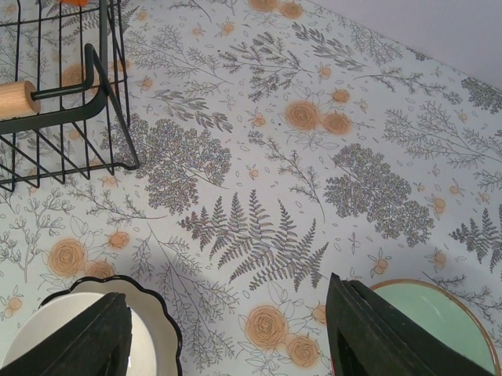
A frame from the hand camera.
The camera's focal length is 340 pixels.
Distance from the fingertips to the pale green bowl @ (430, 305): 0.25 m.
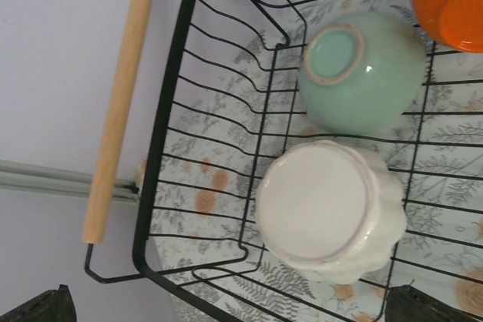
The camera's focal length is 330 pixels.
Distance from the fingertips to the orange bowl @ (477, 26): 0.25 m.
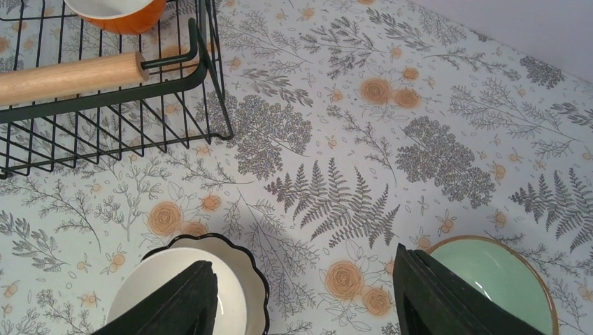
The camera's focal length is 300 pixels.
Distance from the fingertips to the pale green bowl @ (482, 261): 0.25 m.
